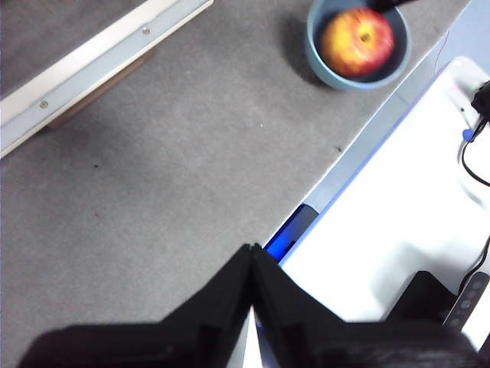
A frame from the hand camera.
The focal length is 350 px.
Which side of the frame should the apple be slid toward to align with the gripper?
Left

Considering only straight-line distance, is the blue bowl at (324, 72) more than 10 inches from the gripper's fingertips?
Yes

